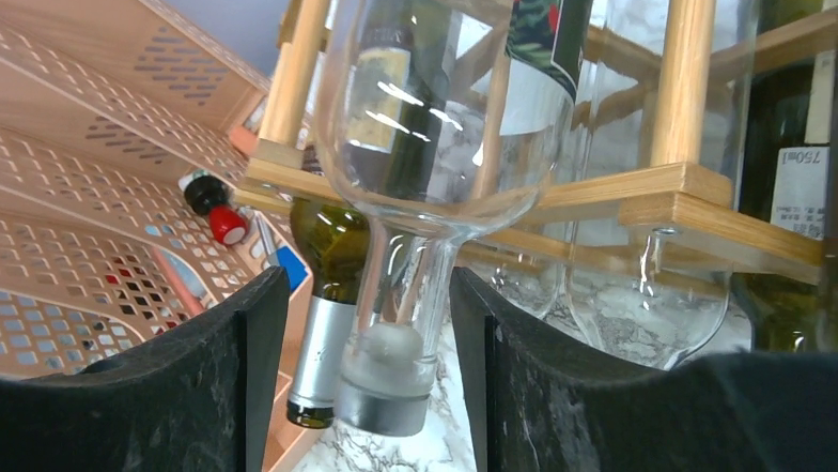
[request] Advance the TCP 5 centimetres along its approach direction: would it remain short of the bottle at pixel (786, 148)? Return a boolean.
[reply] True
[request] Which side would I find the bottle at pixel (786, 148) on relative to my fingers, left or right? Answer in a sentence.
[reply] Relative to my fingers, the bottle at pixel (786, 148) is on my right.
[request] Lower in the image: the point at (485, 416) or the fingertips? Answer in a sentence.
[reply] The point at (485, 416) is lower in the image.
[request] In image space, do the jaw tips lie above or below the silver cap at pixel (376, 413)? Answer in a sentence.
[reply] The jaw tips appear above the silver cap at pixel (376, 413) in the frame.
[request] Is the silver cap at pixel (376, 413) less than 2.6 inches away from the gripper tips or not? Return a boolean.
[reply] True
